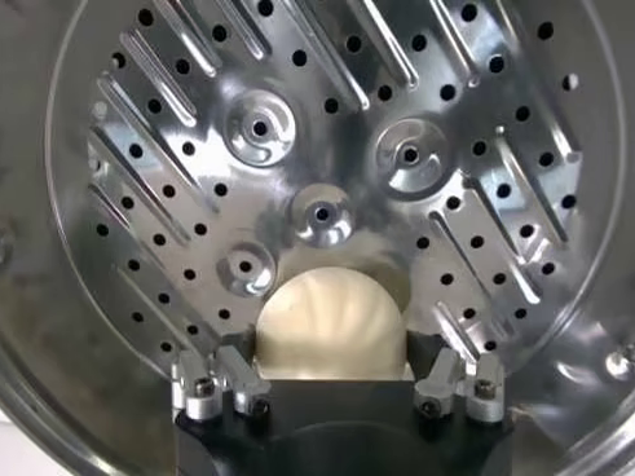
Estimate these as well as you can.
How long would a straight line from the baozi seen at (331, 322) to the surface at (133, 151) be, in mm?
132 millimetres.
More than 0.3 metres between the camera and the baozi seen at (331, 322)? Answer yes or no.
No.
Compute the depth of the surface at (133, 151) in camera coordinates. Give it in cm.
20.7 centimetres.
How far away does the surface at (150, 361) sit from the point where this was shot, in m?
0.247 metres.
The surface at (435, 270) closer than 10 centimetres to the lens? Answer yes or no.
No.
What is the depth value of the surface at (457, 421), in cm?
14.4 centimetres.
